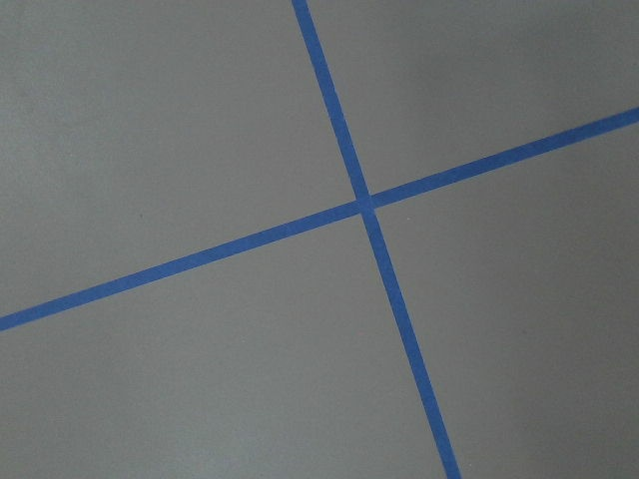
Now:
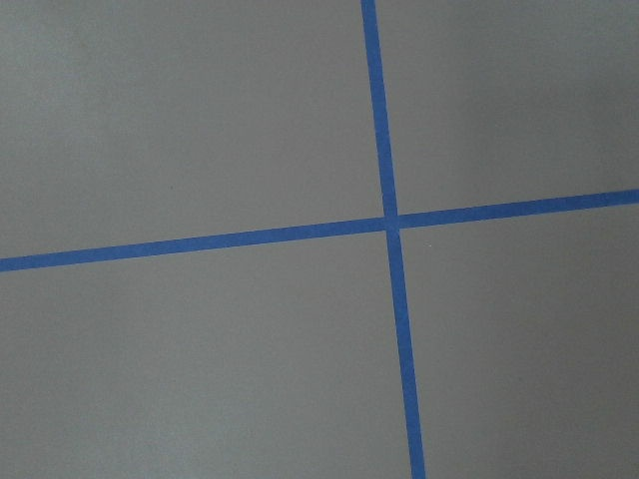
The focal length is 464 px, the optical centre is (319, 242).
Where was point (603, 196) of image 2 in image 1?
[568, 133]
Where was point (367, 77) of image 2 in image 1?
[311, 65]
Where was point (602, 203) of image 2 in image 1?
[568, 140]
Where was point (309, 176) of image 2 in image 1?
[273, 175]
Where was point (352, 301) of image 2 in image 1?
[343, 290]
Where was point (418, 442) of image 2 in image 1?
[438, 415]
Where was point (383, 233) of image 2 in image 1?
[359, 216]
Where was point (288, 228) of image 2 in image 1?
[264, 231]
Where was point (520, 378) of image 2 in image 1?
[524, 331]
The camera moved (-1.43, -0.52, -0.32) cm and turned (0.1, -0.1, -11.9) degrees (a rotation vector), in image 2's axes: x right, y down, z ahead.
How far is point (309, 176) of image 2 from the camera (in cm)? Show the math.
Match in image 1: (273, 175)
Lens distortion: small
Corrected for the turn = (273, 175) rotated by (-0.1, 0.1, 11.9) degrees = (289, 168)
Parallax in x = 289 - 309 = -20 px
Pixels from centre = 289 - 319 = -30 px
Depth = (focal length * move right - pixels from centre * move ahead) / parallax = (464 * (-1.43) - (-30) * (-0.32)) / (-20) = (-663.52 - 9.6) / (-20) = -673.12 / (-20) = 33.7 cm
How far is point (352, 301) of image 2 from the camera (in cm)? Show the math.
Match in image 1: (343, 290)
Lens distortion: small
Corrected for the turn = (343, 290) rotated by (-0.1, 0.1, 11.9) degrees = (333, 295)
Parallax in x = 333 - 352 = -19 px
Pixels from centre = 333 - 319 = 14 px
Depth = (focal length * move right - pixels from centre * move ahead) / parallax = (464 * (-1.43) - 14 * (-0.32)) / (-19) = (-663.52 - (-4.48)) / (-19) = -659.04 / (-19) = 34.7 cm
